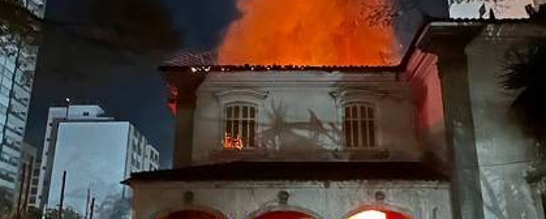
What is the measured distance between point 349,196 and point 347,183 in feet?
1.29

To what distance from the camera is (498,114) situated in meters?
14.0

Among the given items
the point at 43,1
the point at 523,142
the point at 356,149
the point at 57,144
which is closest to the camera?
the point at 523,142

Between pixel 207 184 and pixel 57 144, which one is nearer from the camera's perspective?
pixel 207 184

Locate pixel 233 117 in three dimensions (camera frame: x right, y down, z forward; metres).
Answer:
(-1.34, 0.30, 18.20)

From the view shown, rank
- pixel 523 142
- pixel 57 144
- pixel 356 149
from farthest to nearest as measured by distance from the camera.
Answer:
pixel 57 144 > pixel 356 149 > pixel 523 142

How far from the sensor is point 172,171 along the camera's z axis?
1591cm

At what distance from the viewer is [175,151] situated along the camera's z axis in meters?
17.8

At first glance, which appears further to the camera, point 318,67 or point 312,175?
point 318,67

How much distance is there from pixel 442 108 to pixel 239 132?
22.9 feet

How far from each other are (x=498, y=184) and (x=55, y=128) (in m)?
67.5

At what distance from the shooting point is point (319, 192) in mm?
14906

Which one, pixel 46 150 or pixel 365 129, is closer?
pixel 365 129

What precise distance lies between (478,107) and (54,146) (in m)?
66.5

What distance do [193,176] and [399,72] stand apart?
8.19m

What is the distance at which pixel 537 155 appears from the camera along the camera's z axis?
1350 cm

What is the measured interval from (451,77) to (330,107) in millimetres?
4887

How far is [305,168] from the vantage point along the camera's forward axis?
16.1 metres

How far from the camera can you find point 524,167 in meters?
13.5

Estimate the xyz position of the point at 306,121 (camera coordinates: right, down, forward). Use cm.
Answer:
(124, 44, 1803)

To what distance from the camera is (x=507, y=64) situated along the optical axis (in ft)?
46.8

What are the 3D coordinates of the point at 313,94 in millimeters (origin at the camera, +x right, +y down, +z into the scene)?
(1493, -534, 18274)

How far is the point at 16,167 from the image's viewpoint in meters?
66.6
